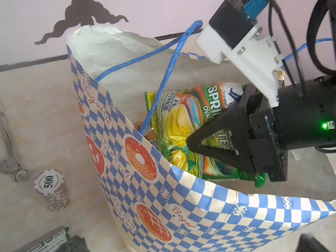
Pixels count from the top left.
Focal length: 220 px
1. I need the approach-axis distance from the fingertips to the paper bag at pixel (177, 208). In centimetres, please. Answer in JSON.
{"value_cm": 6.5}
